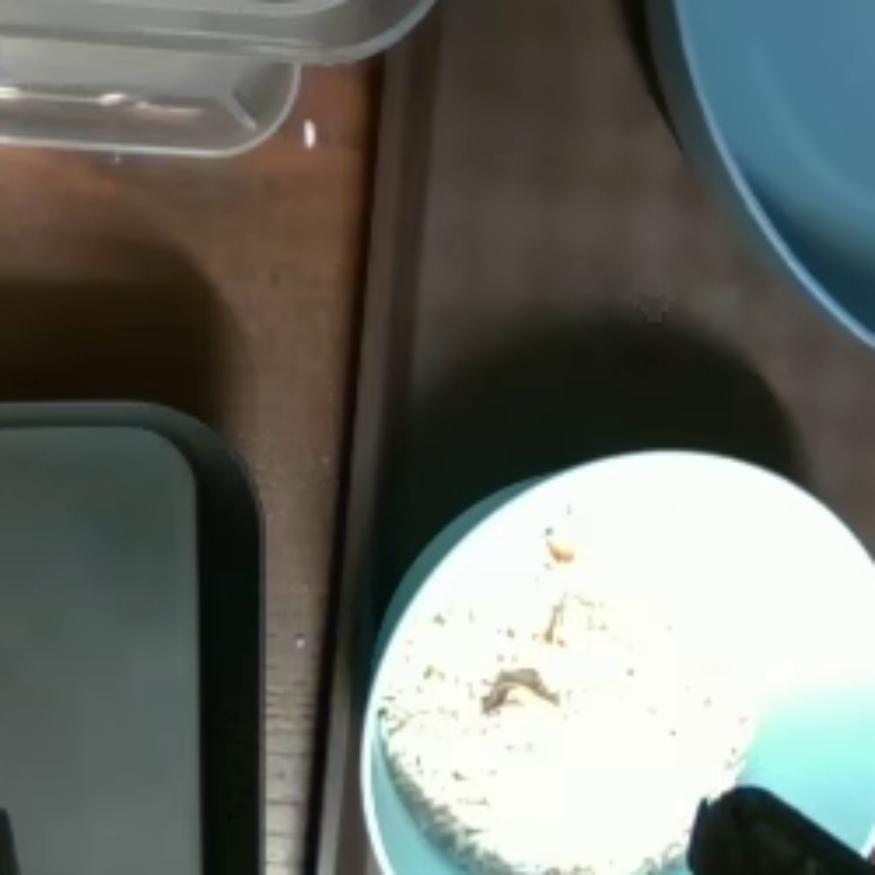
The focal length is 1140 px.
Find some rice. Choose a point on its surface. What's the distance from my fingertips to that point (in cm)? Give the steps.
Where the fingertips would meet: pixel (336, 849), depth ~ 9.5 cm
Rice: pixel (561, 719), depth ~ 26.3 cm
Forward = object depth - fingertip depth = 26.3 - 9.5 = 16.8 cm
Right of the fingertips ~ 5.0 cm
Down from the fingertips ~ 2.9 cm
Straight-line distance = sqrt(forward**2 + right**2 + down**2) = sqrt(16.8**2 + 5.0**2 + 2.9**2) = 17.8 cm
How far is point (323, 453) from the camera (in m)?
0.259
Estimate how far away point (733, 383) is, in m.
0.274
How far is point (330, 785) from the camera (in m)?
0.267
